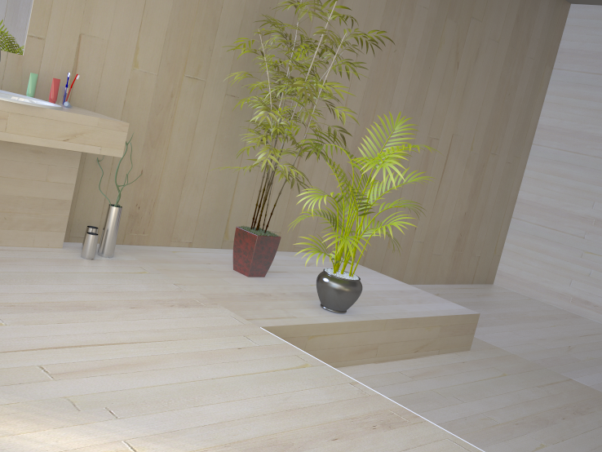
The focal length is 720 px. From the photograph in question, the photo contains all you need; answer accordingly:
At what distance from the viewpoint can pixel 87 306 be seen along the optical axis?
3.08 meters

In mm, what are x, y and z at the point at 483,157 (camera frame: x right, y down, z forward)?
(1760, -670, 7086)

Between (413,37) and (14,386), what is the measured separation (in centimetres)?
453

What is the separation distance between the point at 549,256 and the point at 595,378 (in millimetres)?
2620

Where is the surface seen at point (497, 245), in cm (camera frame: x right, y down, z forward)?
(208, 20, 778)

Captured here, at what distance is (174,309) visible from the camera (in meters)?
3.34

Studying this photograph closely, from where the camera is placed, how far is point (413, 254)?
6.69m

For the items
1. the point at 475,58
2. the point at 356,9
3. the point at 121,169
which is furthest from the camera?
the point at 475,58

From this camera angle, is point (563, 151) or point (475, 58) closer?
point (475, 58)

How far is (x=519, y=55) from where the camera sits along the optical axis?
7053 mm

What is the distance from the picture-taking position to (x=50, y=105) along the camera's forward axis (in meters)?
3.27

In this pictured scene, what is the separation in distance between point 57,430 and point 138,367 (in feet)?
1.93

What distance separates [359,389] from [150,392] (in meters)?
0.91

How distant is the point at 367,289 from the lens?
4822 mm

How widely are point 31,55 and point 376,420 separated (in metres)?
2.50

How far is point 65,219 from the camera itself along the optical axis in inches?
153

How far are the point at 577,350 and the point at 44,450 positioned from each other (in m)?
4.83

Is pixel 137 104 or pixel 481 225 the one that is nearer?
pixel 137 104

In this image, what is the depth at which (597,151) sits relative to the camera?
727 centimetres

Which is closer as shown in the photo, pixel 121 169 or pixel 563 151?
pixel 121 169

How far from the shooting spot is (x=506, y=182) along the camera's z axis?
7.55 metres

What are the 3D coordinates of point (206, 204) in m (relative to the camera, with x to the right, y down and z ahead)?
(-0.62, -0.14, 4.75)

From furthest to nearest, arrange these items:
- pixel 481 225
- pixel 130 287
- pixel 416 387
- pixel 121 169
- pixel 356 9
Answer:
pixel 481 225, pixel 356 9, pixel 121 169, pixel 416 387, pixel 130 287
